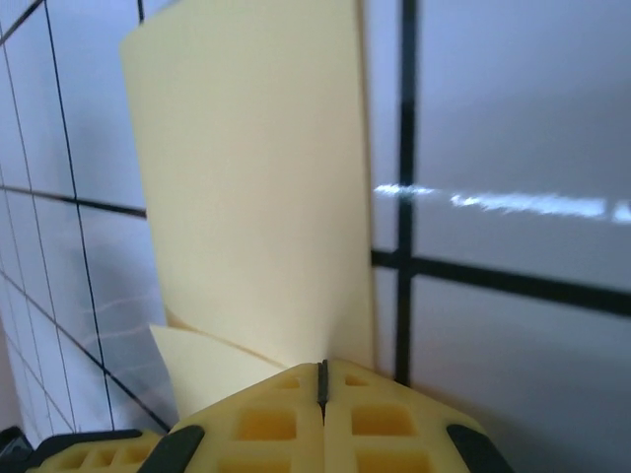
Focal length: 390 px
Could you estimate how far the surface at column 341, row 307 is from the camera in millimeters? The depth is 90 millimetres.
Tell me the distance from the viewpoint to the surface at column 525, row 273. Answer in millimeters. The surface at column 525, row 273 sits about 61 millimetres away.
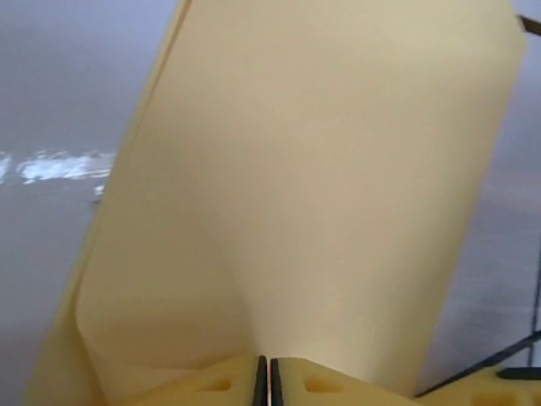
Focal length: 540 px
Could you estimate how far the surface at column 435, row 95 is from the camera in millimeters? The depth is 124 millimetres.
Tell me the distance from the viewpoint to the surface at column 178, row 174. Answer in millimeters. The surface at column 178, row 174 sits about 82 millimetres away.
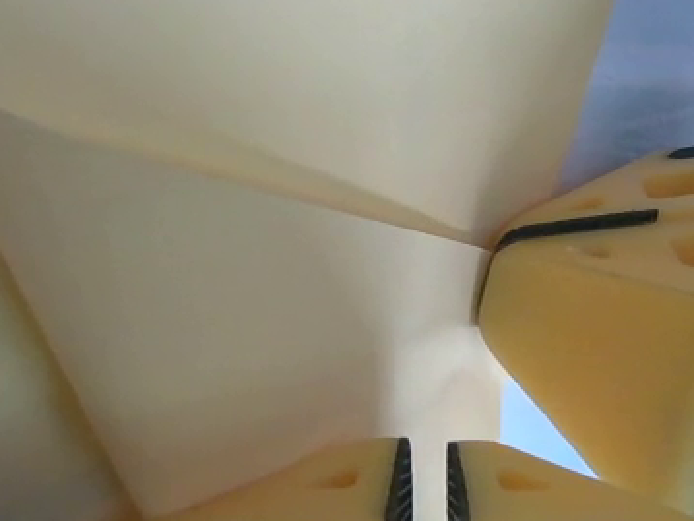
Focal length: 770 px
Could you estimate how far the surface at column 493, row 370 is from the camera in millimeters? The depth is 119 millimetres.
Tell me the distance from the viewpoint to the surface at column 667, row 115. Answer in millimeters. The surface at column 667, row 115 sits about 145 millimetres away.
